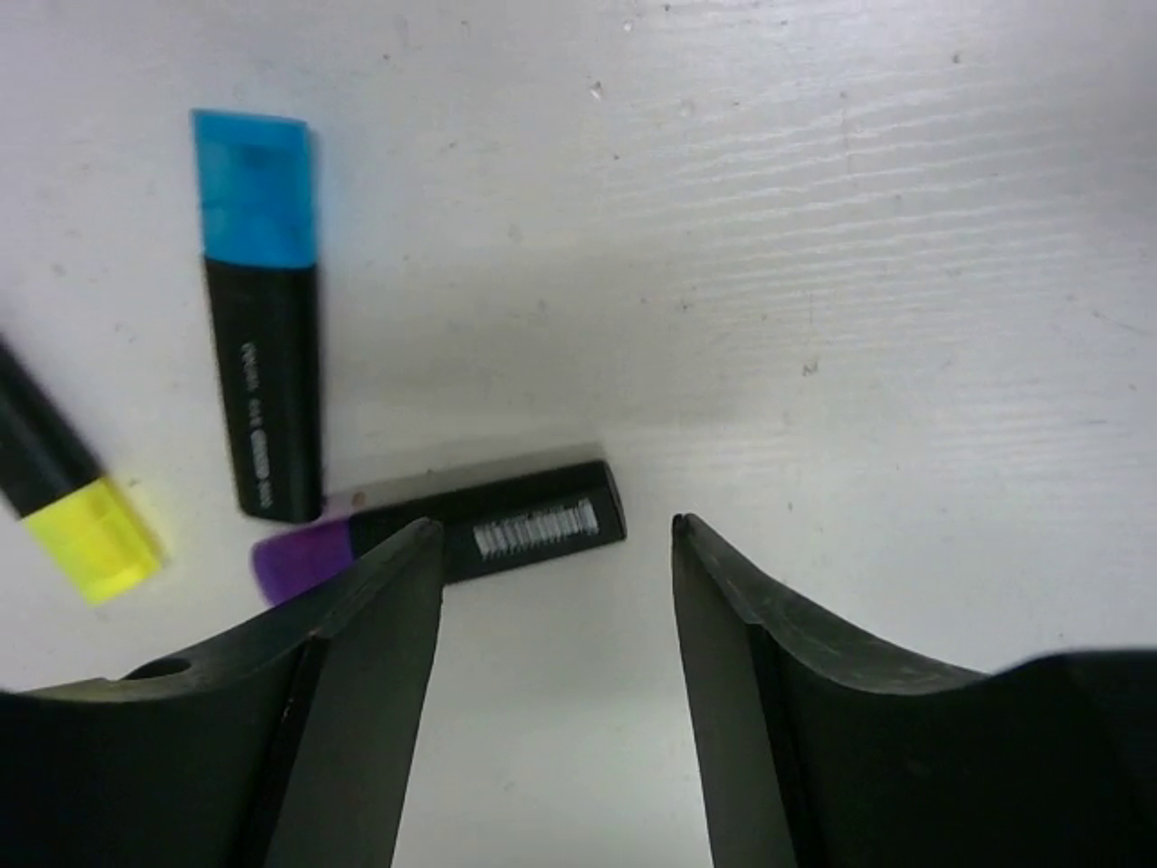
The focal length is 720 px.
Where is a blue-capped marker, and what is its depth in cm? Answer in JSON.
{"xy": [255, 176], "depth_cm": 15.6}
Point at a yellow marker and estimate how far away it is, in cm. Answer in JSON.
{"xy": [69, 507], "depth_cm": 19.8}
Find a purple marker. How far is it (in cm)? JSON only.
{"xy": [555, 514], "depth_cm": 18.8}
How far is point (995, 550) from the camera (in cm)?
18.8
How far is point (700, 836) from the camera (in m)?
0.240
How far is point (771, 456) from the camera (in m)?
0.185
